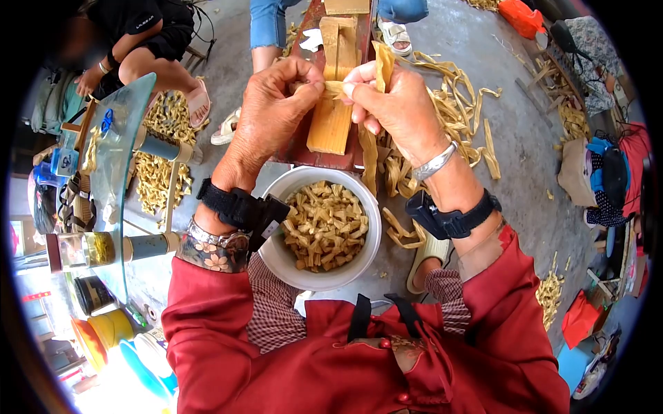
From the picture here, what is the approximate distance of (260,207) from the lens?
225 millimetres

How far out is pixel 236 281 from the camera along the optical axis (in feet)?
0.656

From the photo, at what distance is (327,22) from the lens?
0.161m

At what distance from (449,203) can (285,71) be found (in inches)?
7.98

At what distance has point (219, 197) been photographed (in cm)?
17.8

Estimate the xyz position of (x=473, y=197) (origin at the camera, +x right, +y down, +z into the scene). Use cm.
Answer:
(13.4, -0.7, 17.3)

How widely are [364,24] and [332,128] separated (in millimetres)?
219

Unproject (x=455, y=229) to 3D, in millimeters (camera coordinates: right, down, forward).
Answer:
(127, 25, 195)

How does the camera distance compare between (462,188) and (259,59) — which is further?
(259,59)

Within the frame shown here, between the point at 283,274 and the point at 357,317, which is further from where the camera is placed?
the point at 283,274

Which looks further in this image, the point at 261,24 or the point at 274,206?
the point at 261,24

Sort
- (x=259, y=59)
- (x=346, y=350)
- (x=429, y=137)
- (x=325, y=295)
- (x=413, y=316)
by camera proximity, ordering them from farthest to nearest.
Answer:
(x=325, y=295) → (x=259, y=59) → (x=413, y=316) → (x=346, y=350) → (x=429, y=137)

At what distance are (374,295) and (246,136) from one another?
644mm

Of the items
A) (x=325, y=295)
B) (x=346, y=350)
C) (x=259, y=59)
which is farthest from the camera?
(x=325, y=295)

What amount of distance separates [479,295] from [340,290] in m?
0.534

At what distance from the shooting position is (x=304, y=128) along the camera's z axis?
10.08 inches

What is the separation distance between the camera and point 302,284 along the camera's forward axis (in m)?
0.429

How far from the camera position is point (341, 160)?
253 millimetres

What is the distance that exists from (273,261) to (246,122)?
355 mm

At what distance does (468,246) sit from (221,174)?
10.32 inches

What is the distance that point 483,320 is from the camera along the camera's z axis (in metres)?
0.182

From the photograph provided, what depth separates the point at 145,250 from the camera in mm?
473

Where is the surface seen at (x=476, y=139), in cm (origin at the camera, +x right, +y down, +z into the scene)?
(54.0, -24.7, 64.3)
